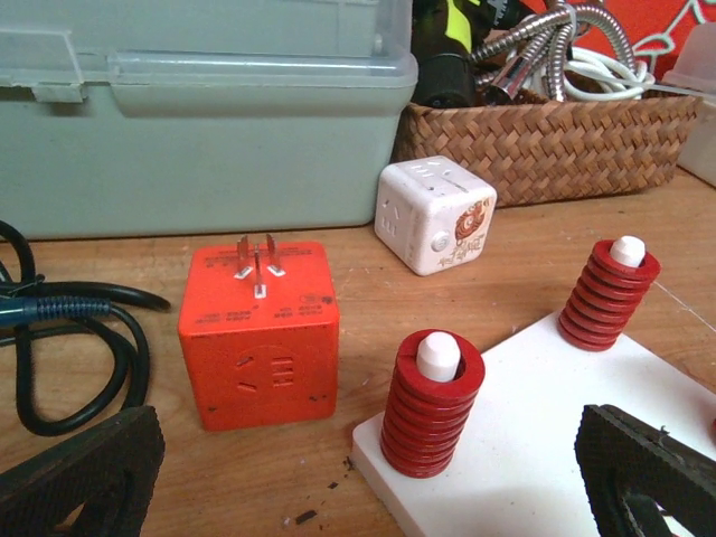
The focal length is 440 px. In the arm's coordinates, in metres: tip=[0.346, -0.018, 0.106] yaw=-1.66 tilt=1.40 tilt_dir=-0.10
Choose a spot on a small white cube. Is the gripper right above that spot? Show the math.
Small white cube: pixel (433, 206)
Spot straight below the gripper: below the image
Error right in the image ≈ 0.040 m
Error up in the image ≈ 0.172 m
Image right, in the arm's axes = (cos(yaw), sin(yaw)) = (cos(-1.66), sin(-1.66)) = (-0.089, -0.996)
Image up, in the arm's axes = (-sin(yaw), cos(yaw)) = (0.996, -0.089)
Move = error right × image right + error up × image up = 0.040 × (-0.089, -0.996) + 0.172 × (0.996, -0.089) = (0.168, -0.055) m
New position = tip + move = (0.346, -0.018) + (0.168, -0.055) = (0.514, -0.073) m
Length of the move = √(0.168² + (-0.055)²) = 0.177 m
Lined up (within 0.02 m)? 0.177 ≥ 0.02, so no
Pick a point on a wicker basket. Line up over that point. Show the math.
Wicker basket: pixel (543, 151)
Spot straight below the gripper: below the image
Error right in the image ≈ 0.136 m
Error up in the image ≈ 0.270 m
Image right, in the arm's axes = (cos(yaw), sin(yaw)) = (cos(-1.66), sin(-1.66)) = (-0.089, -0.996)
Image up, in the arm's axes = (-sin(yaw), cos(yaw)) = (0.996, -0.089)
Move = error right × image right + error up × image up = 0.136 × (-0.089, -0.996) + 0.270 × (0.996, -0.089) = (0.257, -0.159) m
New position = tip + move = (0.346, -0.018) + (0.257, -0.159) = (0.603, -0.177) m
Length of the move = √(0.257² + (-0.159)²) = 0.302 m
Lined up before the move (within 0.02 m)? 0.302 ≥ 0.02, so no
